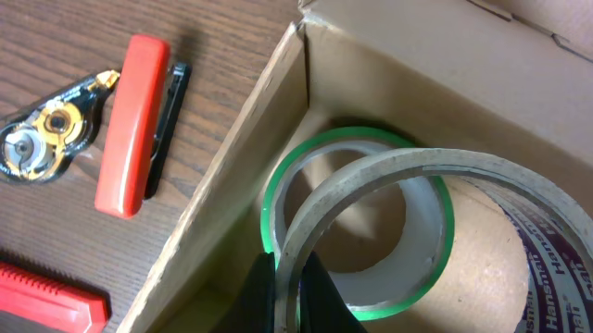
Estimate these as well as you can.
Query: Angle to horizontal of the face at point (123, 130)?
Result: 8°.
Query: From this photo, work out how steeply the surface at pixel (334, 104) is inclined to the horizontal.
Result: 88°.
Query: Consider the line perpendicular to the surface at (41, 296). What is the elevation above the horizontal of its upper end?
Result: 83°.
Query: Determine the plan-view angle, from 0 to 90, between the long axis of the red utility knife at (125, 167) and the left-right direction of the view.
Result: 75°.
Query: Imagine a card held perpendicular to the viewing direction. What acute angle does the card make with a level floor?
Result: 4°.
